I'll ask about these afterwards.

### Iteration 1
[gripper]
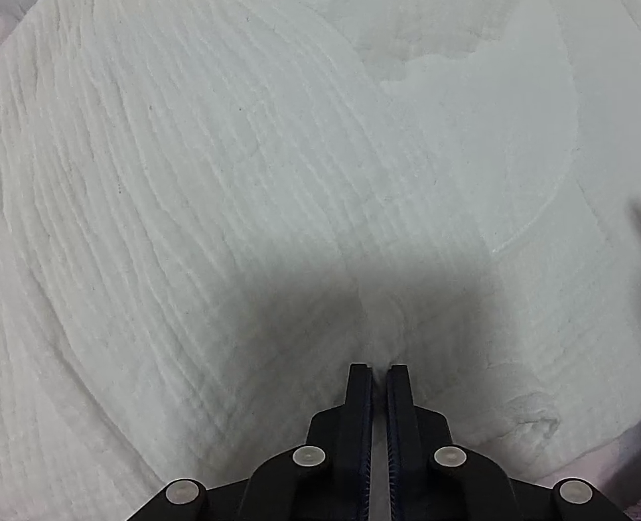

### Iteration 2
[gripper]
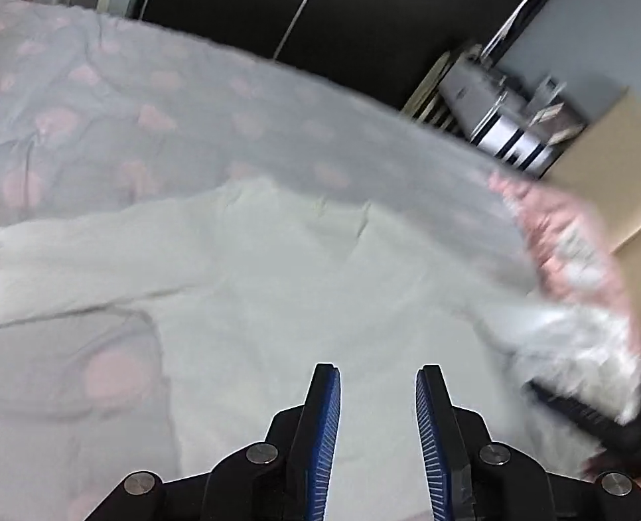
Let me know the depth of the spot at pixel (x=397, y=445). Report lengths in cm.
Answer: 44.7
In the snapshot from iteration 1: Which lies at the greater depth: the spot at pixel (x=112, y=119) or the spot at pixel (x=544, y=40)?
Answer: spot at pixel (x=544, y=40)
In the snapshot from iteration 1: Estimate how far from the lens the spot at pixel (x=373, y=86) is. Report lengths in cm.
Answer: 19.2
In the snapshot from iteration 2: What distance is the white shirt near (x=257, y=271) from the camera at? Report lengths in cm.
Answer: 52.4
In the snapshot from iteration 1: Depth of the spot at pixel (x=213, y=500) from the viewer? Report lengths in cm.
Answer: 7.1
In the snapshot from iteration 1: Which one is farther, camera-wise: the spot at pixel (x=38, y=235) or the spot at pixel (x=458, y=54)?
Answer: spot at pixel (x=458, y=54)
